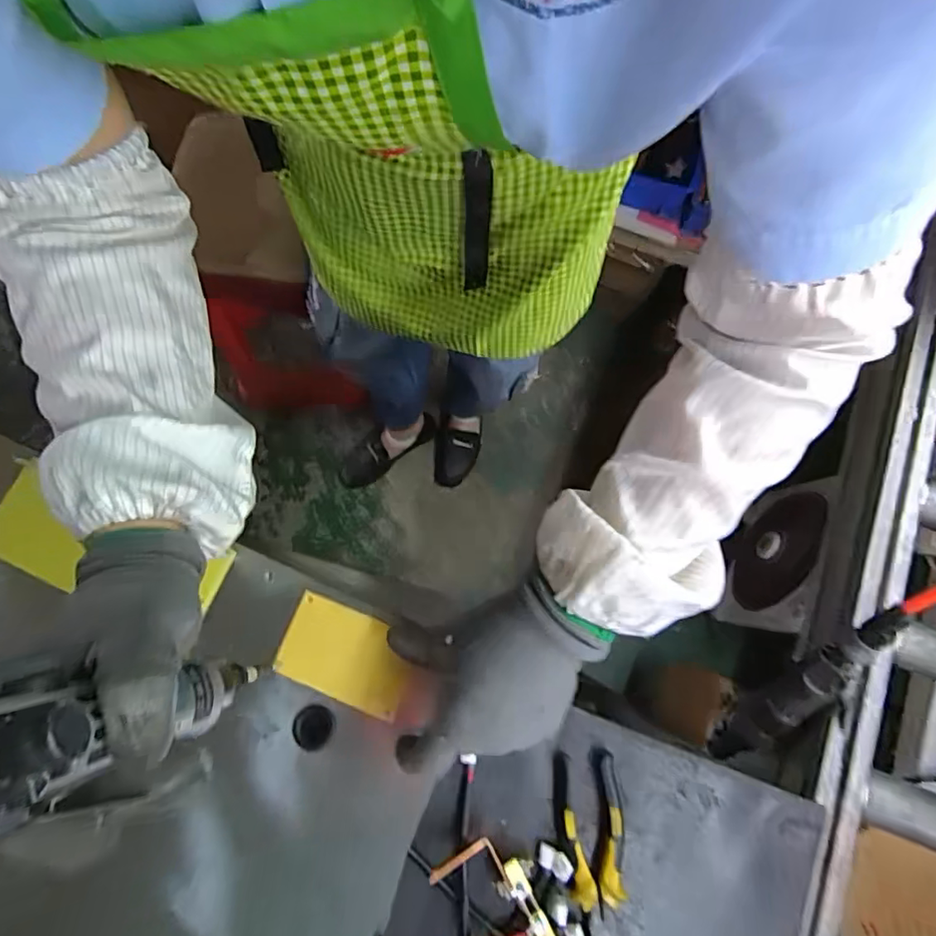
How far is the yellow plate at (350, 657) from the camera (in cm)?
39.5
